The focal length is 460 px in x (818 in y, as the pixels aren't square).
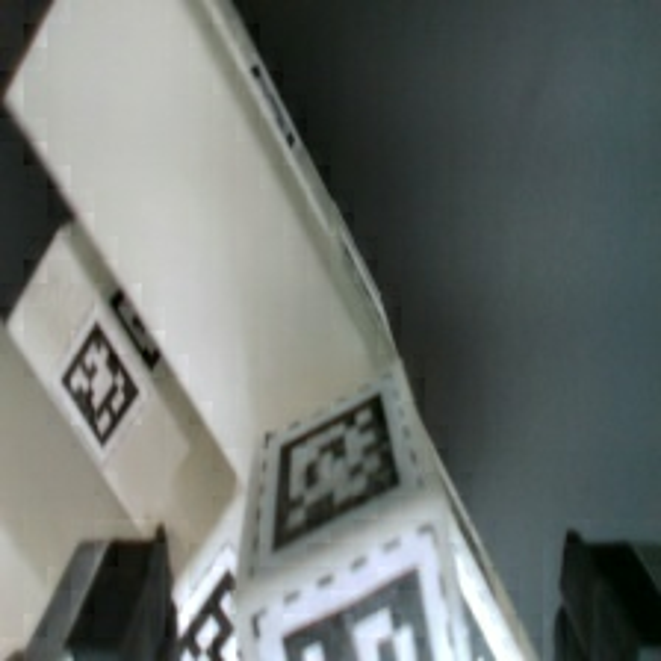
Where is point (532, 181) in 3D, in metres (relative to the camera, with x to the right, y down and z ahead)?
(0.081, -0.033, 0.192)

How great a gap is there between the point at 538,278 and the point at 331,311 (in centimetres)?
13.8

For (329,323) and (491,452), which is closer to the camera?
(329,323)

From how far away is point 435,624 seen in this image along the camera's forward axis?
0.216 ft

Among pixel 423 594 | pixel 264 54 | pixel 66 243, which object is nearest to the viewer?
pixel 423 594

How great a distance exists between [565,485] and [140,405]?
0.183 m

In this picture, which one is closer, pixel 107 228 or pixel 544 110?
pixel 107 228

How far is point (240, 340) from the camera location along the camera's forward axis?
0.093 meters

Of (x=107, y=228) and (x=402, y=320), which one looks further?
(x=402, y=320)

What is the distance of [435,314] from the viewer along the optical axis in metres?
0.199

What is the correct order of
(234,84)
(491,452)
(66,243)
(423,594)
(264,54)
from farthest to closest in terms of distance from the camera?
(491,452) → (264,54) → (66,243) → (234,84) → (423,594)

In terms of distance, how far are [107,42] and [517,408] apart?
0.592 feet

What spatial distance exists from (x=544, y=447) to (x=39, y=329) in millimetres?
204

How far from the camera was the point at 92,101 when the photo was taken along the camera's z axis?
0.086m

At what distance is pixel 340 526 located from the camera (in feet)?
0.219

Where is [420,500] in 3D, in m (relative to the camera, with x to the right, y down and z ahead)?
(0.012, 0.013, 0.064)

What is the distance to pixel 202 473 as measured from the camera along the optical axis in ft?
0.550

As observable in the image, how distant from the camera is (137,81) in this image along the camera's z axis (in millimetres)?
86

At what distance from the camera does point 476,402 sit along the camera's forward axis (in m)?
0.206

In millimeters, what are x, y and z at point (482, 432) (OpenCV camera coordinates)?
(66, 27, 208)

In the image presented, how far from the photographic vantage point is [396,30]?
180mm
